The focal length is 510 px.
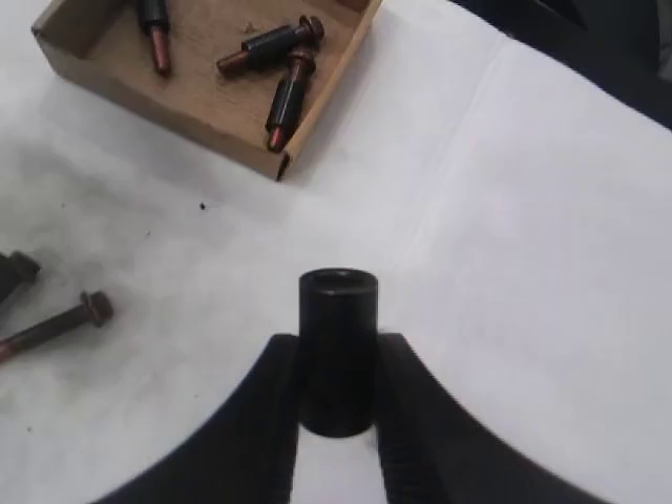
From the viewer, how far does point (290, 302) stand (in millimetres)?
301

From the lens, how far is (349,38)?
36.6 cm

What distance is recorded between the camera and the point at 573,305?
1.104 ft

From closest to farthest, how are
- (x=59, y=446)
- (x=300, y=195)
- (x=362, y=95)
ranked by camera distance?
(x=59, y=446) → (x=300, y=195) → (x=362, y=95)

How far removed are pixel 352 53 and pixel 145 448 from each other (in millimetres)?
250

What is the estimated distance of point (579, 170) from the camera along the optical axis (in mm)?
372

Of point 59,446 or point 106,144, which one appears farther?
point 106,144

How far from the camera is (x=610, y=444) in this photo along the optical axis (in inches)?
12.24

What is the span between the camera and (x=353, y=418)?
0.106 meters

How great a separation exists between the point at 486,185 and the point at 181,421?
24.0cm

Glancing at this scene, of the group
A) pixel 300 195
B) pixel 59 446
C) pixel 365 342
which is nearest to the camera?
pixel 365 342

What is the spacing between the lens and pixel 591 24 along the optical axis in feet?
2.784

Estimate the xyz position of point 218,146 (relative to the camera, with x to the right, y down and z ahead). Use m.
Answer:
(-0.070, -0.050, 0.307)

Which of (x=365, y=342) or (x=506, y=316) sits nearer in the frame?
(x=365, y=342)

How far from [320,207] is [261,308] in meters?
0.073

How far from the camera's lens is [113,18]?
13.02 inches

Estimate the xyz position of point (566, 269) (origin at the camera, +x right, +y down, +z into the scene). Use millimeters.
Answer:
(153, 26, 344)

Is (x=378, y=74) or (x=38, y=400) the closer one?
(x=38, y=400)

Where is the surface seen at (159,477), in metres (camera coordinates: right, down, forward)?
(-0.022, 0.031, 0.065)

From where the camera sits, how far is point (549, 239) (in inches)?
13.73

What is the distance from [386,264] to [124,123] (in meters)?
0.182

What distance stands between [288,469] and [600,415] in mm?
284

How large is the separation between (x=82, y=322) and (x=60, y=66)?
0.147 m
